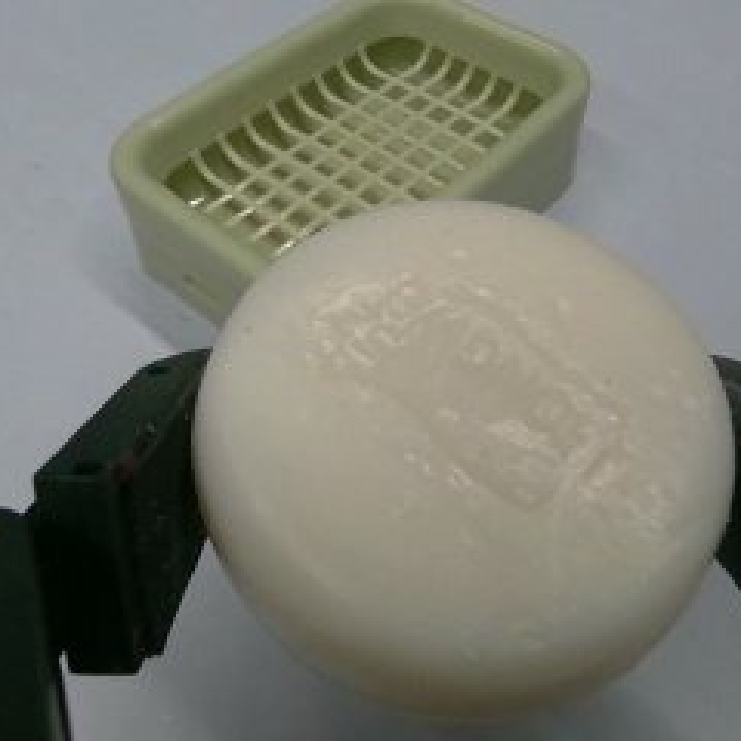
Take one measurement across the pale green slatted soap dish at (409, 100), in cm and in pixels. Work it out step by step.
Actual size ≈ 12.9 cm
Opposite edges: (130, 217), (575, 58)
Size in the image = sqrt((575 - 130)^2 + (217 - 58)^2) = 473 px
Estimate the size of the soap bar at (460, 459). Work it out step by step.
Actual size ≈ 5.8 cm
Opposite edges: (231, 321), (689, 596)
Size in the image = sqrt((689 - 231)^2 + (596 - 321)^2) = 534 px
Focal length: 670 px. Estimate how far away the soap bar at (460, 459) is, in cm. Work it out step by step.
Distance = focal length * actual size / size in the image = 670 * 5.8 / 534 = 7.3 cm
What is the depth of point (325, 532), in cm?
6.7
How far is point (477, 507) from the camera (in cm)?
6.7
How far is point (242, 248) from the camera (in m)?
0.150
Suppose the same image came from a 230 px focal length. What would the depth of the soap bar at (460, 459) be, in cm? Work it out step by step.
Distance = focal length * actual size / size in the image = 230 * 5.8 / 534 = 2.5 cm
